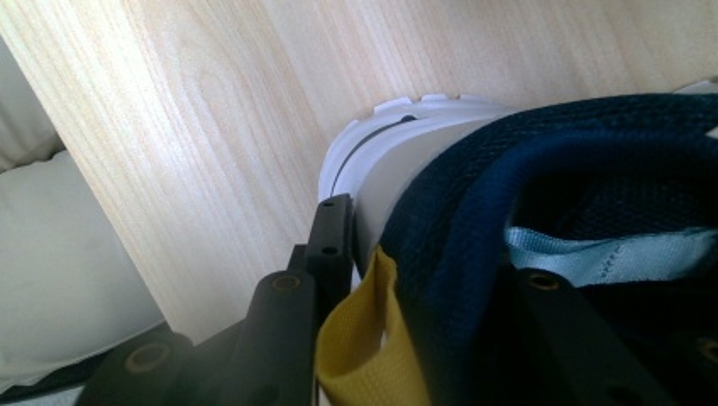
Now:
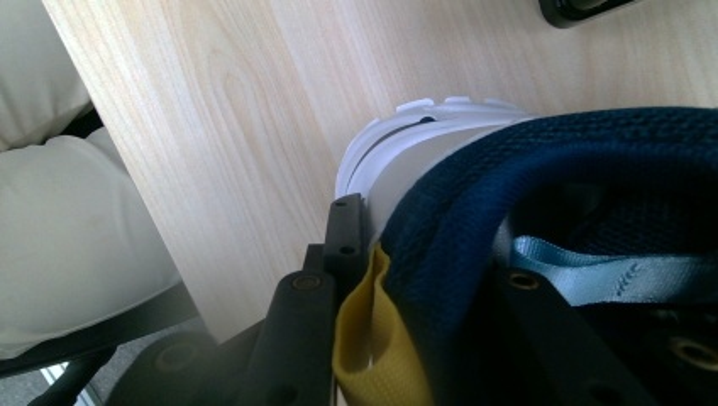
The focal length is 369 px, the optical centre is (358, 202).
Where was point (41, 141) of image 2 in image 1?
[48, 156]
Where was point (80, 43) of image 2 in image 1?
[26, 43]
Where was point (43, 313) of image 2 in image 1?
[49, 343]
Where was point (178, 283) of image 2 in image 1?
hidden
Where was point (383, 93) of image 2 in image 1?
[404, 83]
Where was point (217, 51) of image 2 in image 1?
[188, 42]
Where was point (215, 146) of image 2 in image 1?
[195, 162]
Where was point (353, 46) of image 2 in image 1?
[360, 22]
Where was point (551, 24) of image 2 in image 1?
out of view
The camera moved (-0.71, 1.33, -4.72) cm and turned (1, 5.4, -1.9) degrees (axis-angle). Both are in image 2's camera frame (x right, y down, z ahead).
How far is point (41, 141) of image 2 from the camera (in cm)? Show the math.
Match in image 1: (48, 156)
Lens distortion: small
Corrected for the turn = (48, 156) rotated by (-1, -5.4, 1.9) degrees = (-14, 147)
Parallax in x = -14 - 41 = -55 px
Pixels from centre = -14 - 358 = -372 px
Depth = (focal length × move right - pixels from centre × move ahead) / parallax = (369 × (-0.71) - (-372) × (-4.72)) / (-55) = (-261.99 - 1755.84) / (-55) = -2017.83 / (-55) = 36.7 cm
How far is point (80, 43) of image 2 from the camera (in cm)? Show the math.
Match in image 1: (26, 43)
Lens distortion: small
Corrected for the turn = (26, 43) rotated by (-1, -5.4, 1.9) degrees = (-34, 23)
Parallax in x = -34 - 80 = -114 px
Pixels from centre = -34 - 358 = -392 px
Depth = (focal length × move right - pixels from centre × move ahead) / parallax = (369 × (-0.71) - (-392) × (-4.72)) / (-114) = (-261.99 - 1850.24) / (-114) = -2112.23 / (-114) = 18.5 cm
